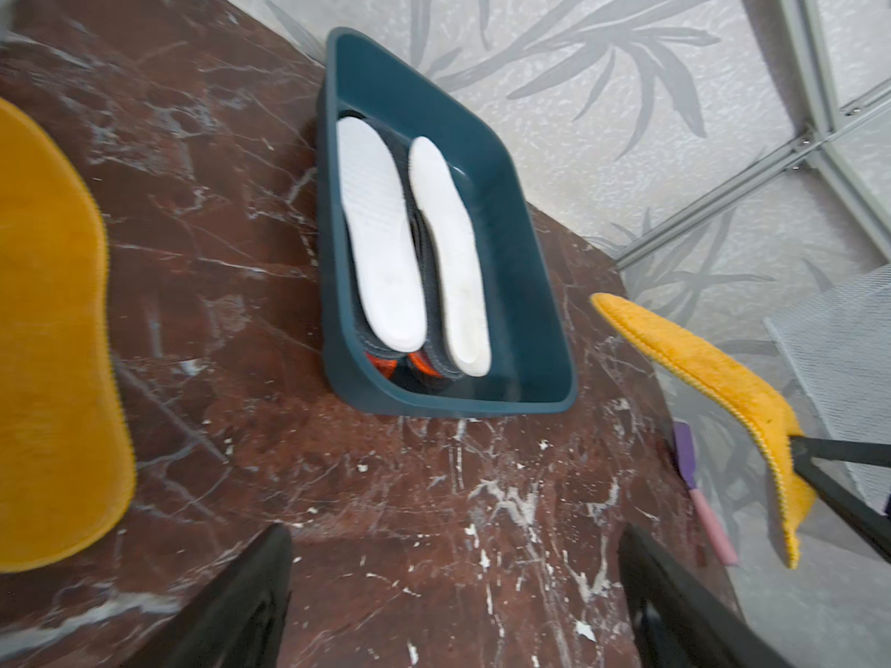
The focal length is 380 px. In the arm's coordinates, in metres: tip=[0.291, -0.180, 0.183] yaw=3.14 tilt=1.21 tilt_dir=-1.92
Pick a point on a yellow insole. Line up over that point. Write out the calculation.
Yellow insole: at (32, 457)
Spot straight below the gripper: (248, 579)
Offset right in the picture ≈ -0.103 m
Offset up in the picture ≈ 0.039 m
Picture right, in the arm's axes = (cos(yaw), sin(yaw)) = (cos(3.14), sin(3.14)) = (-1.000, 0.002)
Picture up, in the arm's axes = (-sin(yaw), cos(yaw)) = (-0.002, -1.000)
Move = offset right × picture right + offset up × picture up = -0.103 × (-1.000, 0.002) + 0.039 × (-0.002, -1.000) = (0.103, -0.039) m
Target = tip + move = (0.291, -0.180) + (0.103, -0.039) = (0.394, -0.219) m
Length of the move = √(0.103² + (-0.039)²) = 0.110 m
Lined up before the move (within 0.02 m)? 0.110 ≥ 0.02, so no
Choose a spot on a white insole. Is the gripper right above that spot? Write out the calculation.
White insole: at (373, 200)
Spot straight below the gripper: (248, 579)
Offset right in the picture ≈ 0.008 m
Offset up in the picture ≈ 0.250 m
Picture right, in the arm's axes = (cos(yaw), sin(yaw)) = (cos(3.14), sin(3.14)) = (-1.000, 0.002)
Picture up, in the arm's axes = (-sin(yaw), cos(yaw)) = (-0.002, -1.000)
Move = offset right × picture right + offset up × picture up = 0.008 × (-1.000, 0.002) + 0.250 × (-0.002, -1.000) = (-0.009, -0.250) m
Target = tip + move = (0.291, -0.180) + (-0.009, -0.250) = (0.282, -0.430) m
Length of the move = √((-0.009)² + (-0.250)²) = 0.250 m
Lined up (within 0.02 m)? 0.250 ≥ 0.02, so no
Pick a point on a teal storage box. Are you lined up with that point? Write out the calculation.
Teal storage box: at (373, 87)
Spot straight below the gripper: (248, 579)
Offset right in the picture ≈ -0.014 m (measured parallel to the ground, though from here the point appears right of the landing spot)
Offset up in the picture ≈ 0.410 m
Picture right, in the arm's axes = (cos(yaw), sin(yaw)) = (cos(3.14), sin(3.14)) = (-1.000, 0.002)
Picture up, in the arm's axes = (-sin(yaw), cos(yaw)) = (-0.002, -1.000)
Move = offset right × picture right + offset up × picture up = -0.014 × (-1.000, 0.002) + 0.410 × (-0.002, -1.000) = (0.013, -0.410) m
Target = tip + move = (0.291, -0.180) + (0.013, -0.410) = (0.304, -0.590) m
Length of the move = √(0.013² + (-0.410)²) = 0.410 m
Lined up (within 0.02 m)? 0.410 ≥ 0.02, so no
